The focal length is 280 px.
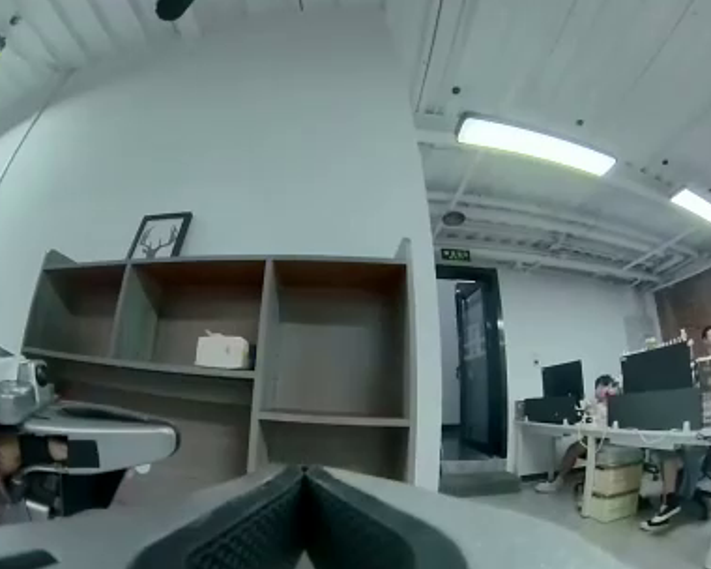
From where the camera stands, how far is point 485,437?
3207mm

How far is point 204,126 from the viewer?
0.829 meters

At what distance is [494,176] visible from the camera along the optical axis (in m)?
2.453

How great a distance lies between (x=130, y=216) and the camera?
0.678 metres

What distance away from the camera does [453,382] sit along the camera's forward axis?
382.6 centimetres

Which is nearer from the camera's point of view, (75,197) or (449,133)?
(75,197)

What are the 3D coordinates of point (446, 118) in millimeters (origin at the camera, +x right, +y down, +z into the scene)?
(683, -1215, 1969)

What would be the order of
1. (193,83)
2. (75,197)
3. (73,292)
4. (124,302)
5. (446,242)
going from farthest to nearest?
(446,242), (193,83), (75,197), (73,292), (124,302)

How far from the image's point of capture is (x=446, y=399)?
12.251 ft

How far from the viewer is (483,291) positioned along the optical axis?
150.55 inches

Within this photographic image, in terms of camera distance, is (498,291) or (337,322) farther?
(498,291)

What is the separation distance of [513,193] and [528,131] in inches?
47.50

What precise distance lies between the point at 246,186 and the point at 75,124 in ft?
3.721

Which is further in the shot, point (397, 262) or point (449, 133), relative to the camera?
point (449, 133)

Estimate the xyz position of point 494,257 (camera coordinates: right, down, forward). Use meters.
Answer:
(1.766, -0.371, 3.518)

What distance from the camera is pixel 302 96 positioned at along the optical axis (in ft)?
2.949

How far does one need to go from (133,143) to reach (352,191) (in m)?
0.834

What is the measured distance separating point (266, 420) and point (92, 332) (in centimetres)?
55.3

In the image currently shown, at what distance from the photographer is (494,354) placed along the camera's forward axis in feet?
11.201

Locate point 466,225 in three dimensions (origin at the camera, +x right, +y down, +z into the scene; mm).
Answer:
(1281, -689, 3239)

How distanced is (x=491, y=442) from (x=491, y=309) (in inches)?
66.41

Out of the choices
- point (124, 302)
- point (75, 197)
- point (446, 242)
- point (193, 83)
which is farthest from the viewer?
point (446, 242)

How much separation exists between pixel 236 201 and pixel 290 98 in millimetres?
473
